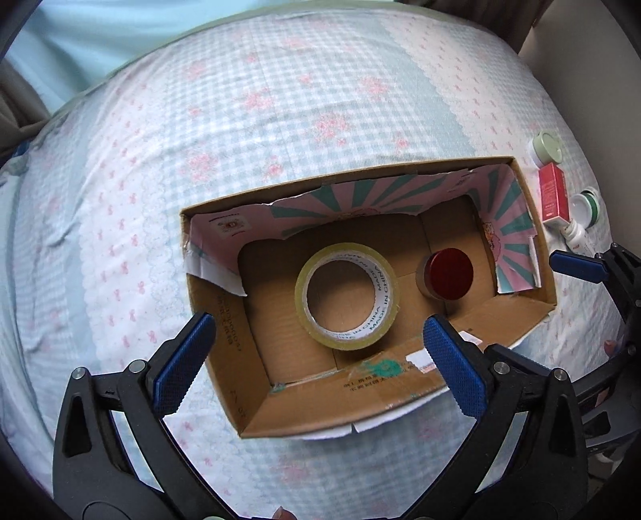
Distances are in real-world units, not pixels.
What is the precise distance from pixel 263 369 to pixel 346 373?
78 mm

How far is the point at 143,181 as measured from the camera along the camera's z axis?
254 mm

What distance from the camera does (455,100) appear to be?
30.1cm

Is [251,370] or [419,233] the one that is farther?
[419,233]

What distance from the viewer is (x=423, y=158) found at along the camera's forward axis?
27.4 cm

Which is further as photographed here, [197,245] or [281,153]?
[281,153]

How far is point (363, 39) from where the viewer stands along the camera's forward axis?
316mm

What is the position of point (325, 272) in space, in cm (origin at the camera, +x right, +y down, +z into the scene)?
(0.5, 2.8, 24.6)

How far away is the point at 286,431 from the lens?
13.0cm

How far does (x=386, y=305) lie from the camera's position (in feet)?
0.690

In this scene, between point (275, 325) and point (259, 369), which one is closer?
point (259, 369)

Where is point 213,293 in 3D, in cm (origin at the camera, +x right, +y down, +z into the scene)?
(-8.0, 3.6, 16.9)

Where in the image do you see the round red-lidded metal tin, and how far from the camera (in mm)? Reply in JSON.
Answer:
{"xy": [448, 273], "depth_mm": 211}

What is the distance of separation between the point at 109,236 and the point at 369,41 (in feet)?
1.667

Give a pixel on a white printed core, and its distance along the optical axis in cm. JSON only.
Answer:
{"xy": [347, 297], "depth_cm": 24.2}

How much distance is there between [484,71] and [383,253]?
1.534 ft

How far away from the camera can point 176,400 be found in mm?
66

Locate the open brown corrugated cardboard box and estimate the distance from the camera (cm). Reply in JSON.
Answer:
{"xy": [256, 412], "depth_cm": 15.8}

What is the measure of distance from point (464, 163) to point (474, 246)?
0.126 meters

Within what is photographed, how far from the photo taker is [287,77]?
291mm
